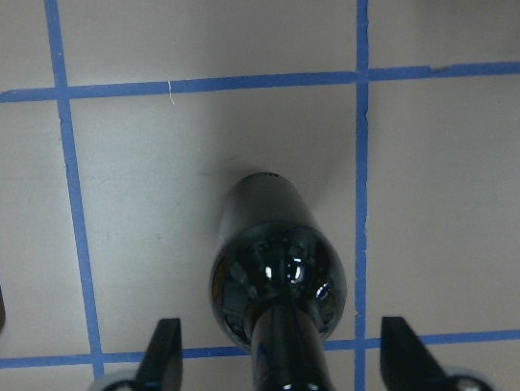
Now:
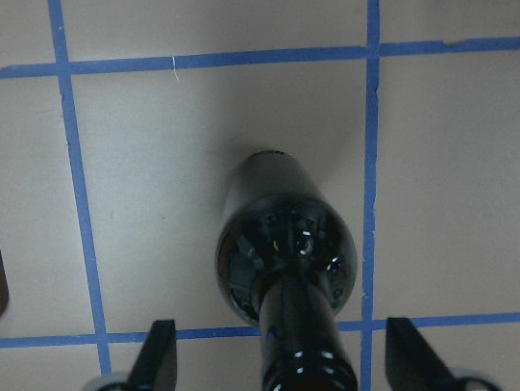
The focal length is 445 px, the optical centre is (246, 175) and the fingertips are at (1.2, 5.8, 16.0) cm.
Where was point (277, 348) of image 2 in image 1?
[267, 380]
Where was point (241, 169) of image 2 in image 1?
[236, 192]
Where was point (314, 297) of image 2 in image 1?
[304, 326]
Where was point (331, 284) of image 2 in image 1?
[320, 311]
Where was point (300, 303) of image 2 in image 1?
[289, 334]
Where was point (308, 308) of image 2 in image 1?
[297, 339]
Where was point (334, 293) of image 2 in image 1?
[323, 318]
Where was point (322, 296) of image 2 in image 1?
[311, 324]
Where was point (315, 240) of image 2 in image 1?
[306, 267]
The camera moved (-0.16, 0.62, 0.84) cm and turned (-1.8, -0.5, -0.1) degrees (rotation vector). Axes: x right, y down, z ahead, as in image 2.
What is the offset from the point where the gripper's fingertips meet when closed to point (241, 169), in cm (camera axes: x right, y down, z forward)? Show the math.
Same point in image 1: (236, 192)
Lens distortion: small
With the camera's turn undone = (236, 192) rotated by (1.8, 0.5, 0.1) degrees = (240, 178)
Disparity in y = 178 - 169 = 9 px, too small to triangulate
Depth ~ 34.5 cm
Right of the camera = (x - centre x) * depth / focal length = (241 - 246) * 34.5 / 445 = -0.4 cm
Down from the camera = (y - centre y) * depth / focal length = (169 - 175) * 34.5 / 445 = -0.5 cm
From the fingertips = (right, down, depth) - fingertips = (-0.4, -0.5, 34.5) - (1.2, 5.8, 16.0) = (-1.6, -6.3, 18.5) cm
Is that point where the fingertips would close? no
